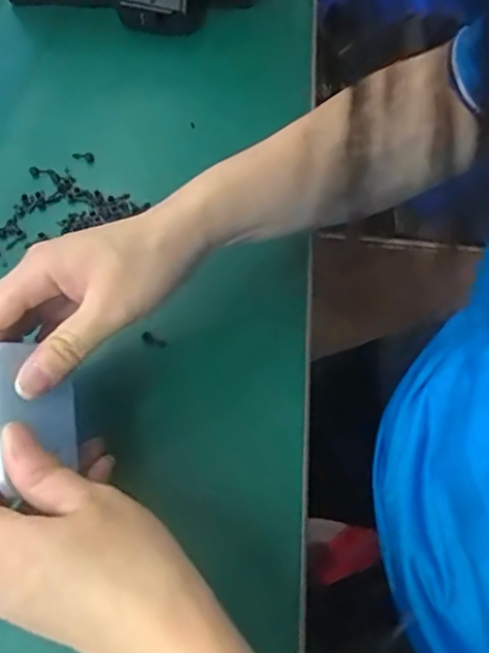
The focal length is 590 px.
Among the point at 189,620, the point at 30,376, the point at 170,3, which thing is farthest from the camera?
the point at 170,3

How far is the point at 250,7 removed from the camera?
1.773 feet

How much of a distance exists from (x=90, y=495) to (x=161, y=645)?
0.062 m

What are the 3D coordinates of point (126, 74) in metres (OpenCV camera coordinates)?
(-0.106, -0.228, 0.513)

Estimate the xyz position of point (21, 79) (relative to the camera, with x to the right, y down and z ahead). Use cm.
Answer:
(-19.8, -22.0, 50.7)

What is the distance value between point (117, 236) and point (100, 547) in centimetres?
13.7

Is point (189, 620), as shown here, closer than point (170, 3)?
Yes

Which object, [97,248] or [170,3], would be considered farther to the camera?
[170,3]

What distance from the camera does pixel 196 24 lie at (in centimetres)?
52.6

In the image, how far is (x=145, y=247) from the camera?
0.923 feet

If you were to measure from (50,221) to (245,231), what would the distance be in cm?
16.7

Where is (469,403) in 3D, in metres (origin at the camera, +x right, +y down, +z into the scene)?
(0.107, 0.035, 0.281)

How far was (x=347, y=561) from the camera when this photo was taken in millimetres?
537

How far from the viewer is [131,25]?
519 millimetres

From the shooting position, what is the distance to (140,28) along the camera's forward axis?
0.512m

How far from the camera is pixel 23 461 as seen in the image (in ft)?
0.839

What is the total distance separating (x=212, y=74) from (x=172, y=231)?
328 millimetres

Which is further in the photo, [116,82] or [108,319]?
[116,82]

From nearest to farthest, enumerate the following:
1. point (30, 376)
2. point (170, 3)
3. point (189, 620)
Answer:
point (189, 620) → point (30, 376) → point (170, 3)

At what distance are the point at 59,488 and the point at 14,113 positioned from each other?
1.185ft

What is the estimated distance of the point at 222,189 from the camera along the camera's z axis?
11.92 inches

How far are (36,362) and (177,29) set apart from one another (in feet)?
1.259

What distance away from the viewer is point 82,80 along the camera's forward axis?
1.657 ft
